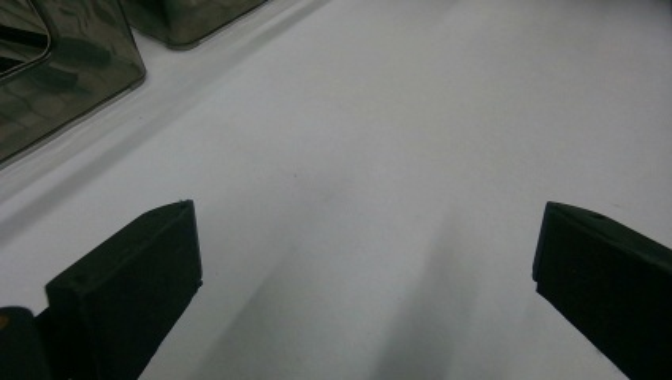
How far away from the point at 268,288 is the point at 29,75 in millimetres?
123

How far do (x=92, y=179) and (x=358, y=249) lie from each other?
4.46 inches

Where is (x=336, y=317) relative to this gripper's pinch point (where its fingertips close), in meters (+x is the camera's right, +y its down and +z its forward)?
(-0.009, 0.037, 0.006)

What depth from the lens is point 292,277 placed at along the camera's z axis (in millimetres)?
127

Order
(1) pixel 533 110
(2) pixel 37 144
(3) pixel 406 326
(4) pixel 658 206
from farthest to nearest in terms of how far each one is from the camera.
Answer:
(1) pixel 533 110
(4) pixel 658 206
(2) pixel 37 144
(3) pixel 406 326

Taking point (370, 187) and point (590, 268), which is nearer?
point (590, 268)

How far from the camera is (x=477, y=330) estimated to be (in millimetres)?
123

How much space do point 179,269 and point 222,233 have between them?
6.4 centimetres

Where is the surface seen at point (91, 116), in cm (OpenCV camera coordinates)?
(-11.5, -3.5, 16.1)

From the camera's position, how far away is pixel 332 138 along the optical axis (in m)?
0.17

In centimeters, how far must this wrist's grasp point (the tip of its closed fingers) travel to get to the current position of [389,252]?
3.1

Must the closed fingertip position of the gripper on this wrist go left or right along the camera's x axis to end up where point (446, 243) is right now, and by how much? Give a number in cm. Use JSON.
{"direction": "right", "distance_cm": 3.6}

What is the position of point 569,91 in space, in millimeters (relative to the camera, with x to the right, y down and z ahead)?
(148, -63, 217)

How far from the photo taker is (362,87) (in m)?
0.20

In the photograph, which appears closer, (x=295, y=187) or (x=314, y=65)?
(x=295, y=187)

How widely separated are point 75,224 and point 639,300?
0.551ft

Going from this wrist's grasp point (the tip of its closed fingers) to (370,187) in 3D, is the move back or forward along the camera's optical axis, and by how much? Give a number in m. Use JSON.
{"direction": "forward", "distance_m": 0.041}

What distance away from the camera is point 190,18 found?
0.19 meters

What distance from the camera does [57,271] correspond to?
118 millimetres

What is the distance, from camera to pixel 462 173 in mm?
166

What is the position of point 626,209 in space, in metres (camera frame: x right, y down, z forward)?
(0.139, 0.009, 0.164)

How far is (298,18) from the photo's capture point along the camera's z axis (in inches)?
9.10

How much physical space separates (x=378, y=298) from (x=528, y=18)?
0.27 meters

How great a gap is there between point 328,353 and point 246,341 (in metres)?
0.03

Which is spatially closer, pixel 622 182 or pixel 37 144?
pixel 37 144

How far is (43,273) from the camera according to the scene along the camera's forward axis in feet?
0.39

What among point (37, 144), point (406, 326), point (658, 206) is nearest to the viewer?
point (406, 326)
